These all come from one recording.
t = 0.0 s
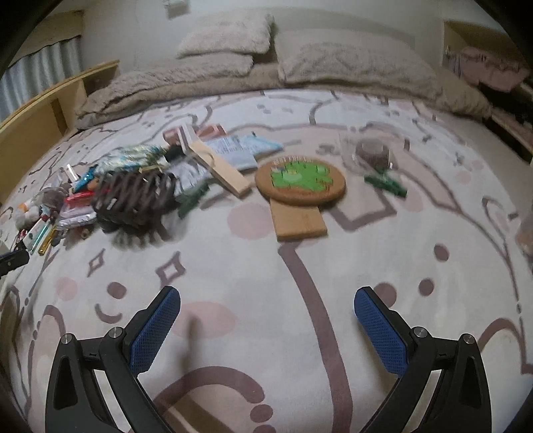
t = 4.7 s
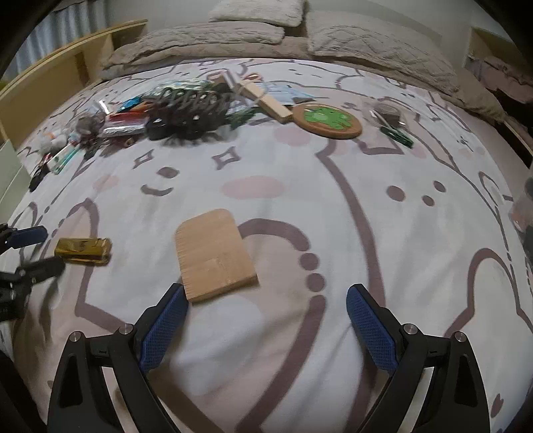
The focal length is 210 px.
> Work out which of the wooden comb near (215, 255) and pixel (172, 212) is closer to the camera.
the wooden comb near (215, 255)
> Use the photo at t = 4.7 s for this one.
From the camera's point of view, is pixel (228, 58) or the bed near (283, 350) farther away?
pixel (228, 58)
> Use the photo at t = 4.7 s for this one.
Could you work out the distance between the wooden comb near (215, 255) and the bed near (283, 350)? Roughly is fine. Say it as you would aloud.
seven centimetres
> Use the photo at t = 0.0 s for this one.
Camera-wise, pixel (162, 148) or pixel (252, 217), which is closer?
pixel (252, 217)
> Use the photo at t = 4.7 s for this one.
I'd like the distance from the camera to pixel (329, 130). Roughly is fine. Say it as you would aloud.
twenty-one centimetres
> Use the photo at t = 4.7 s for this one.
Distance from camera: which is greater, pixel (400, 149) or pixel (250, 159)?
pixel (400, 149)
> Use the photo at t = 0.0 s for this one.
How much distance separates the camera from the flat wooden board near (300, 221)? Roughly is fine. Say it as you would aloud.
seventeen centimetres
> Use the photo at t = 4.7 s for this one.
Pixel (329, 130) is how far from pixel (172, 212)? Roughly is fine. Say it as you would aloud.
eighteen centimetres
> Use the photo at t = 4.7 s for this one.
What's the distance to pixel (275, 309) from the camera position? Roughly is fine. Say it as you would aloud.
ten centimetres
